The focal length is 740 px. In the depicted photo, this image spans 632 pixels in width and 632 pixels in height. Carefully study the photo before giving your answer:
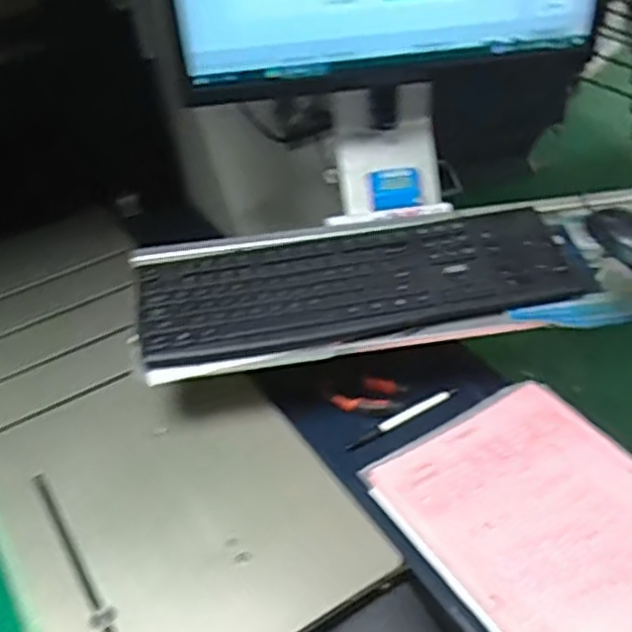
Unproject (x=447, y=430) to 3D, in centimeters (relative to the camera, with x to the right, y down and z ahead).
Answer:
(13.5, 11.8, 75.3)

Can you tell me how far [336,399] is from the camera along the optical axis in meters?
0.80

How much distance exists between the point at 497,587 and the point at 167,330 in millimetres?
383

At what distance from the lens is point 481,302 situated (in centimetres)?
74.0

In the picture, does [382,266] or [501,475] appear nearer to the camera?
[501,475]

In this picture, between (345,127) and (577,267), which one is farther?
(345,127)

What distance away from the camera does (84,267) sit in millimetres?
1003

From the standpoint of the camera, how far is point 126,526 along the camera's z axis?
69.5 centimetres

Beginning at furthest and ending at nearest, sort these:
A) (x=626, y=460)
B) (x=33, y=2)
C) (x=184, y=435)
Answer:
(x=33, y=2) → (x=184, y=435) → (x=626, y=460)

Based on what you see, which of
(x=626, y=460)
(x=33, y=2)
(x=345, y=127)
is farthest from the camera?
(x=33, y=2)

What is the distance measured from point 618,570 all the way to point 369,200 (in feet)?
1.57

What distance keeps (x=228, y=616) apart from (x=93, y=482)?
0.688ft

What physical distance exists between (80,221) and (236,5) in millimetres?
491

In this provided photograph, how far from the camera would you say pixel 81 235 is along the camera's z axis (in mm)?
1083

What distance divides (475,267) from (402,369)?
5.44 inches

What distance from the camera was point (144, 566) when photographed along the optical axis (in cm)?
66.0

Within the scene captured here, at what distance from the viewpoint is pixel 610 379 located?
193.2 centimetres

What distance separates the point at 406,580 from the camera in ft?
2.08

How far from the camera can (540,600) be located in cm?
59.6

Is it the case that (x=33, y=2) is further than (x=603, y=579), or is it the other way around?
(x=33, y=2)

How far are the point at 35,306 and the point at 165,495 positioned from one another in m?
0.37

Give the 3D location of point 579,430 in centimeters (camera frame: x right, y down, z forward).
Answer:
(26.2, 11.4, 72.5)

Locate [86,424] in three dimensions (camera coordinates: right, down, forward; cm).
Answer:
(-24.6, 11.7, 79.9)
